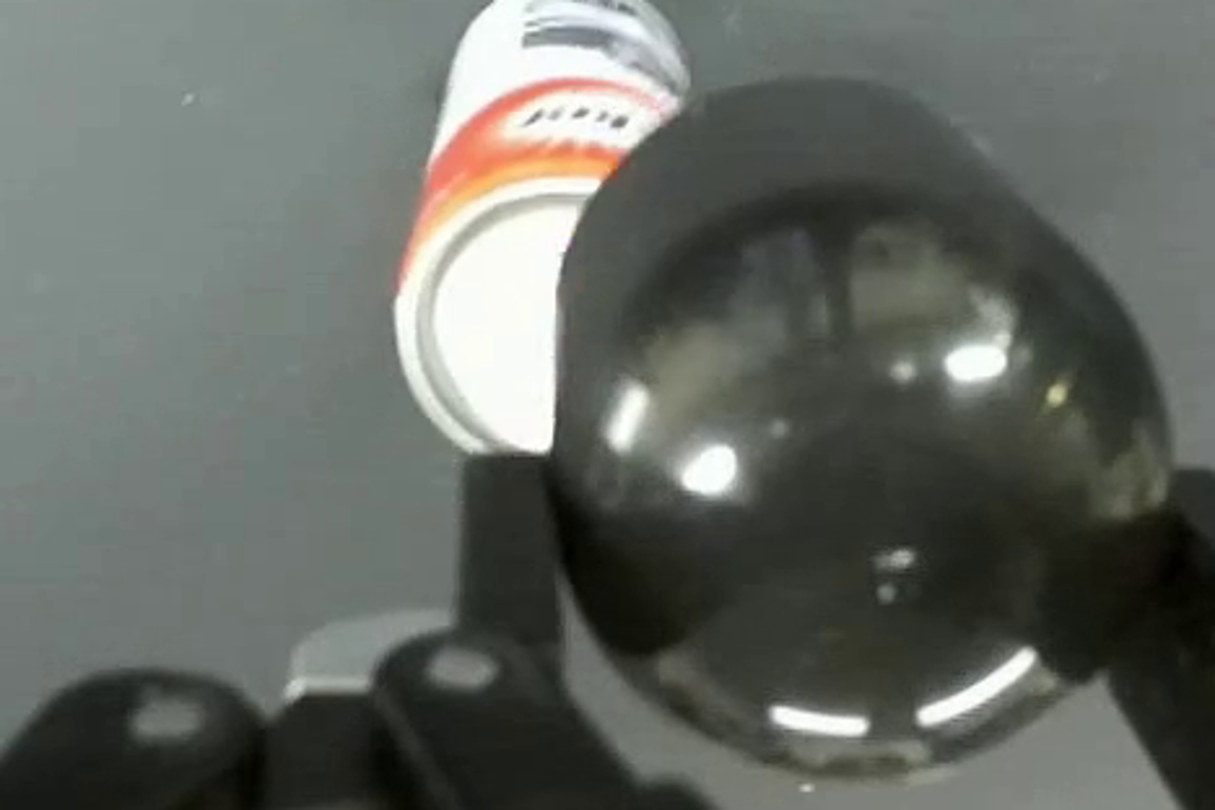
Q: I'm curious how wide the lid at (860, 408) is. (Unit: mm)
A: roughly 57mm
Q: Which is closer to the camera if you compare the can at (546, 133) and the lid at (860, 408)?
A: The lid is closer.
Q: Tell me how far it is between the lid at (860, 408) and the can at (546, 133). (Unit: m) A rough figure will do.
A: Approximately 0.17m.
